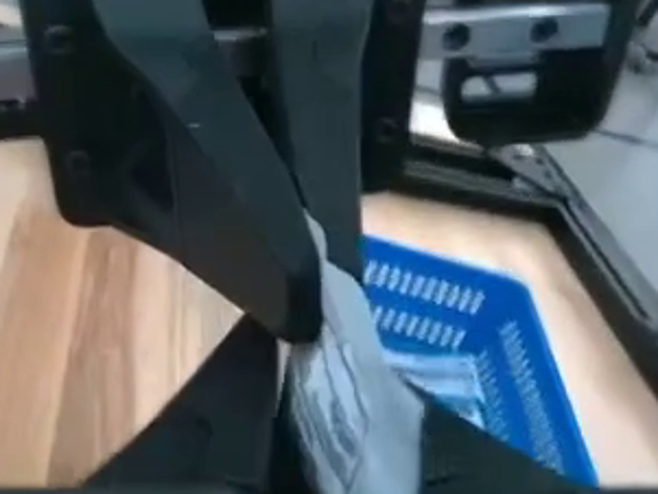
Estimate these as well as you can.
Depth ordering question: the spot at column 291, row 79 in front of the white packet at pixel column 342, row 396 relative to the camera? No
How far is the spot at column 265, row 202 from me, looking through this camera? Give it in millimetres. 87 millimetres
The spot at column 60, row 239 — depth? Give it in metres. 0.390 metres
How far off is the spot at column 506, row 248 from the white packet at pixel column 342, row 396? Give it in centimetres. 50.0 centimetres
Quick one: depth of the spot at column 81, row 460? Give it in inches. 11.5 inches
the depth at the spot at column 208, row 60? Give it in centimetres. 10.7 centimetres
